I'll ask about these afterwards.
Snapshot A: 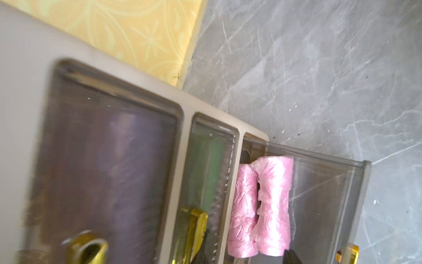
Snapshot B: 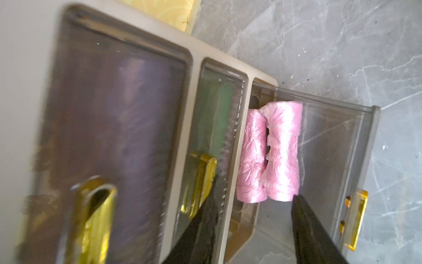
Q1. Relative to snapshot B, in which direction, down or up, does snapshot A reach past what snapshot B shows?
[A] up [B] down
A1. A

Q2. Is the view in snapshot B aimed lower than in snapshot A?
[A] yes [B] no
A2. A

